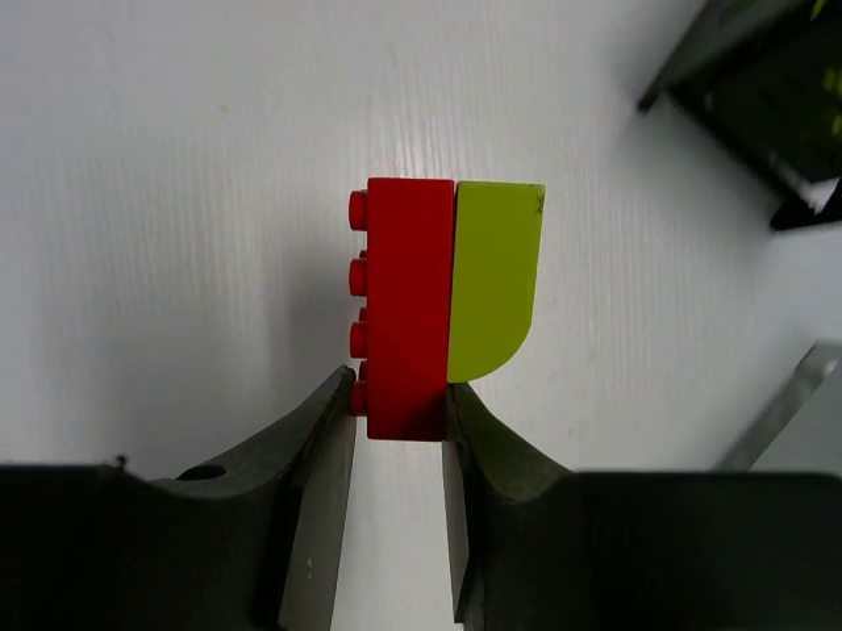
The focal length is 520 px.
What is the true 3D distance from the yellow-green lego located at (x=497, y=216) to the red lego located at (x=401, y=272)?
~25 mm
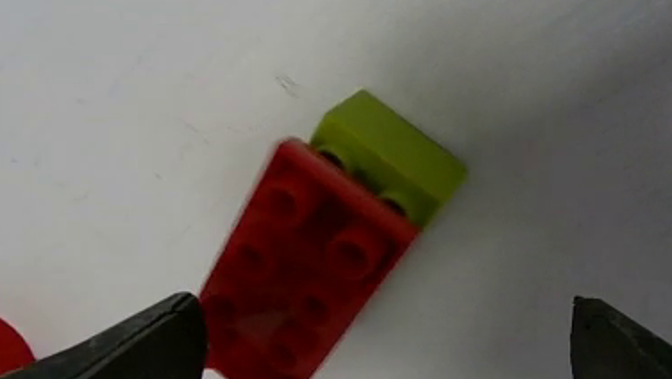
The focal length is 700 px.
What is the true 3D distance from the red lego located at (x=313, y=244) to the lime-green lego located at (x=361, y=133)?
~25 mm
